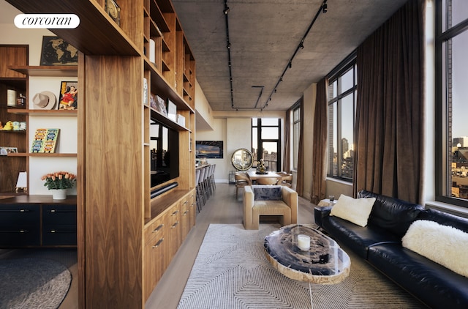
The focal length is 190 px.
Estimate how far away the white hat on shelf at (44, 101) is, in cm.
272.1
